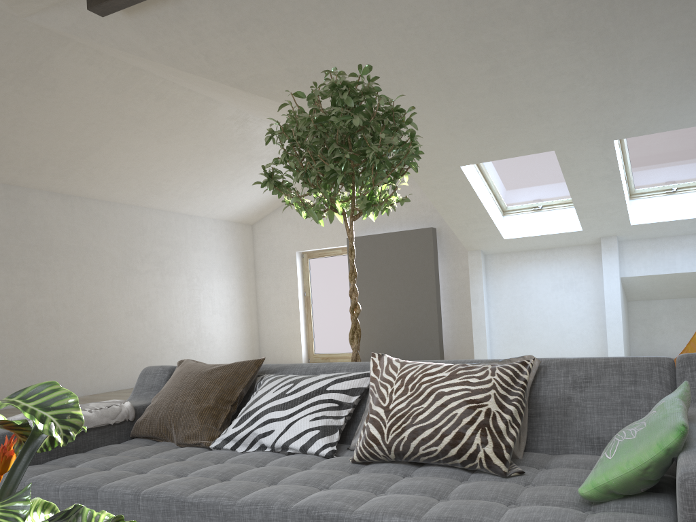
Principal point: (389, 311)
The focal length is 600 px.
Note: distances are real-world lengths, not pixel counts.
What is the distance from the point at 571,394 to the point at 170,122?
712 cm

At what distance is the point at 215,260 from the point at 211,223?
2.19 feet

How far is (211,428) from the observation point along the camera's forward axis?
2299 mm

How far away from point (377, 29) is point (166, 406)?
12.7 feet

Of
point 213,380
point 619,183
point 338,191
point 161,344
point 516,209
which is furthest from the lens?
point 161,344

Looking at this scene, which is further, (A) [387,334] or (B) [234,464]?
(A) [387,334]

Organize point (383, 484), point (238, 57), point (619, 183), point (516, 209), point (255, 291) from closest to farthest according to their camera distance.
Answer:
1. point (383, 484)
2. point (238, 57)
3. point (619, 183)
4. point (516, 209)
5. point (255, 291)

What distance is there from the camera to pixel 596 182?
683 centimetres

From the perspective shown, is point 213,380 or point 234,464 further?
point 213,380

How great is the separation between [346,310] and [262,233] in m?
2.29

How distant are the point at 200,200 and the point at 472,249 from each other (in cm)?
457

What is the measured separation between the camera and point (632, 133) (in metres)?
5.97

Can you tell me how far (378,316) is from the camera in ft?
33.7

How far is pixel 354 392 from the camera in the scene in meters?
2.20

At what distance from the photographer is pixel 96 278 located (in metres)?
8.59

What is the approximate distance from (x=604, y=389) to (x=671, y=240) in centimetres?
669

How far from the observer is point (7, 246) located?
746 cm

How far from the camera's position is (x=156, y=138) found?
786 cm

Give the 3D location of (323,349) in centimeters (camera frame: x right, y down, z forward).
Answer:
(-126, 72, 1139)

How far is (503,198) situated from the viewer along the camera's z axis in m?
8.10

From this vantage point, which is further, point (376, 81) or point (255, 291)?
point (255, 291)

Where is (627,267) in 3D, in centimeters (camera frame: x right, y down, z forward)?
(316, -58, 804)

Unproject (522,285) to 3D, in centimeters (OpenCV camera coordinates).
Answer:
(190, -36, 866)
